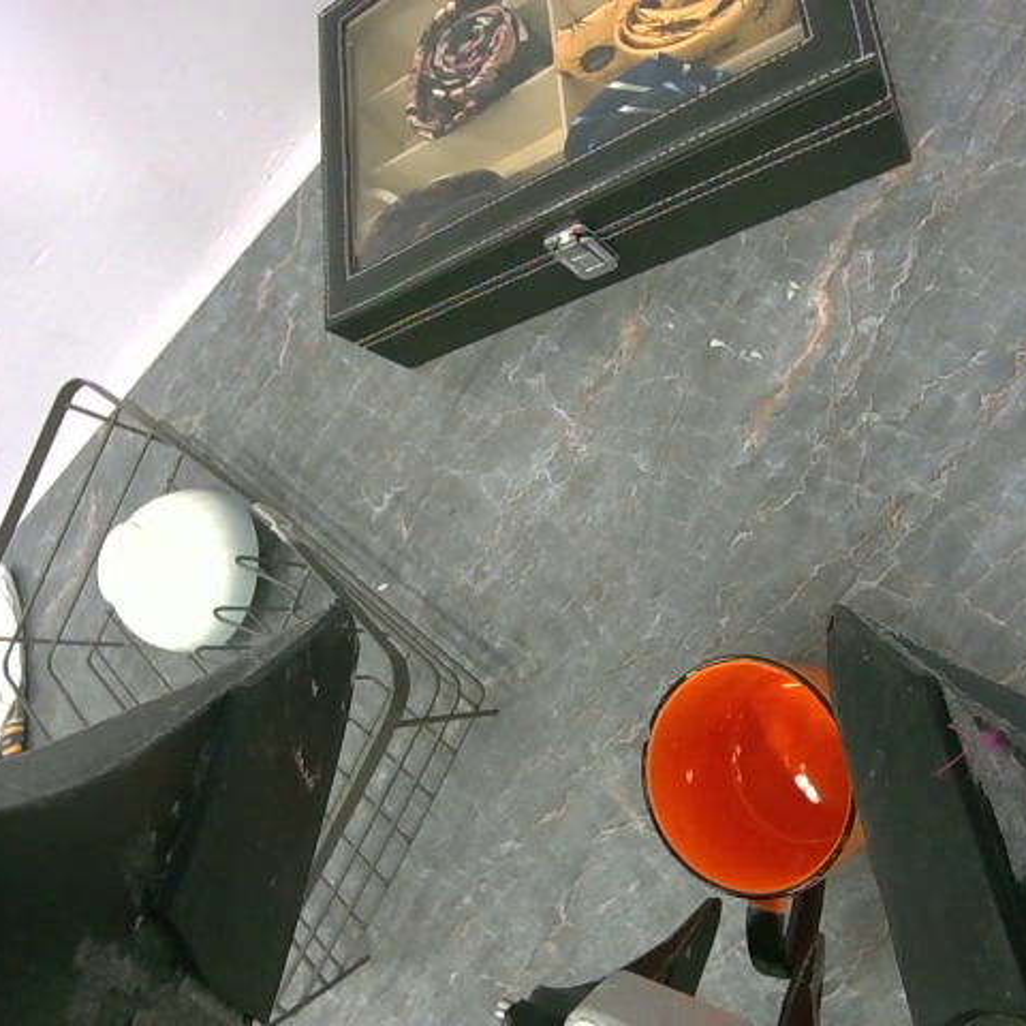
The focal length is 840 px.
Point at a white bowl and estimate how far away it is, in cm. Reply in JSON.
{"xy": [178, 586], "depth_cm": 54.8}
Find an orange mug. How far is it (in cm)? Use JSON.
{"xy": [747, 770], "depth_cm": 39.4}
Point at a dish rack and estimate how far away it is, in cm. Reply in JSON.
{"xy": [86, 672], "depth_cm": 71.5}
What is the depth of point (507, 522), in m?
0.505
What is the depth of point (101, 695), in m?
0.697
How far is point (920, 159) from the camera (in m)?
0.412
